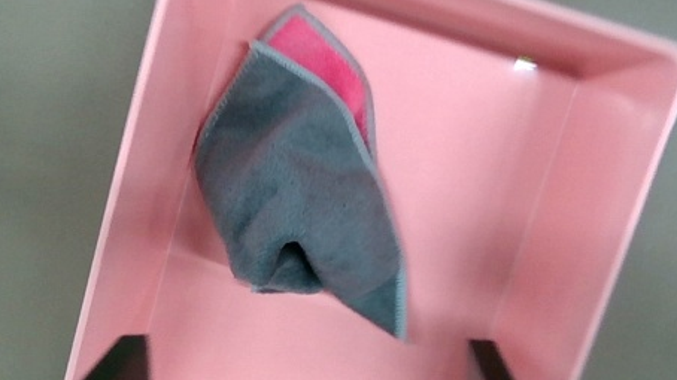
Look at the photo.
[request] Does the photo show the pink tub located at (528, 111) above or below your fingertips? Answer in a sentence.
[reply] The pink tub located at (528, 111) appears above the fingertips in the photo.
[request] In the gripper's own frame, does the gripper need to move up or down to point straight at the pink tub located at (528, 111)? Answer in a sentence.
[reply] For pointing at the pink tub located at (528, 111), the required vertical shift in the gripper frame is up.
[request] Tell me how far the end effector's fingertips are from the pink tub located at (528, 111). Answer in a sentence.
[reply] The separation between the fingertips and the pink tub located at (528, 111) measures 246 mm.
